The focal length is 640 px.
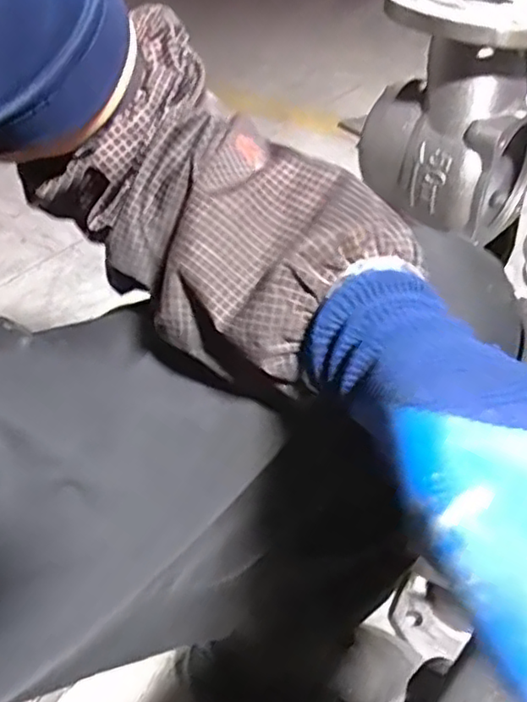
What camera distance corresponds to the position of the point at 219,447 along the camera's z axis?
11.97 inches

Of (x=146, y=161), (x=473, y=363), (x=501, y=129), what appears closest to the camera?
(x=473, y=363)

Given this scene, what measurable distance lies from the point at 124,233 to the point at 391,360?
156 mm

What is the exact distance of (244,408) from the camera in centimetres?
30.3

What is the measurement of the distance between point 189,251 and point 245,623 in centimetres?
33.8

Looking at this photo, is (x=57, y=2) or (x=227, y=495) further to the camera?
(x=227, y=495)

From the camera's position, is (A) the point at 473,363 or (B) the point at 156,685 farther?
(B) the point at 156,685

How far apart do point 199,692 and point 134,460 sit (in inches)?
14.39

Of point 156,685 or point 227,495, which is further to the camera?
point 156,685

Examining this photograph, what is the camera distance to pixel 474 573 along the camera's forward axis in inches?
5.98

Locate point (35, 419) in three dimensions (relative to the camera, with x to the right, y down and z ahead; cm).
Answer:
(-11.0, 3.3, 32.1)

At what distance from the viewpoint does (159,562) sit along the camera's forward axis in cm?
30.5

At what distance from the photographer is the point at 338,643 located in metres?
0.517

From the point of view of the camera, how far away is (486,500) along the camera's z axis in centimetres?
16.0

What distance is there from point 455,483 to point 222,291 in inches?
5.08

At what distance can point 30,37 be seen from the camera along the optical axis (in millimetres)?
233

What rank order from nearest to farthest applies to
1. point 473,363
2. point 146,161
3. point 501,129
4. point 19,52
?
point 473,363 < point 19,52 < point 146,161 < point 501,129

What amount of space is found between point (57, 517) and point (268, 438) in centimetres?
10.7

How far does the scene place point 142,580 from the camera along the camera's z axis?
306mm

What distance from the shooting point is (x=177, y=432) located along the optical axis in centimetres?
30.9

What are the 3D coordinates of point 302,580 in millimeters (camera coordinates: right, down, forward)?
(26, 148, 414)

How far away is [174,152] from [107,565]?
0.635 ft

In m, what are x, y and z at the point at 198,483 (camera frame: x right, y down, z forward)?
(-0.030, 0.062, 0.305)
